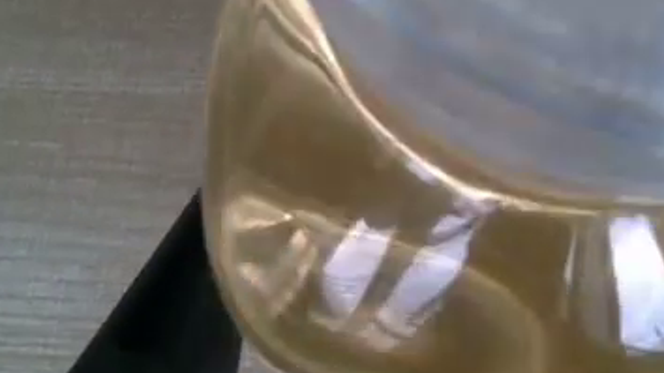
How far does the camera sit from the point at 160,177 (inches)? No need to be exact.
9 inches.
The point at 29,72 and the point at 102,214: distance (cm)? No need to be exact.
7 centimetres.
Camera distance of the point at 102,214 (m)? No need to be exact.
0.22 metres.
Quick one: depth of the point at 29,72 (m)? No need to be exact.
0.24 metres.
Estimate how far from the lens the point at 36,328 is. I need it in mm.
198 millimetres.
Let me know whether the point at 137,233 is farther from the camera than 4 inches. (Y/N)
Y.
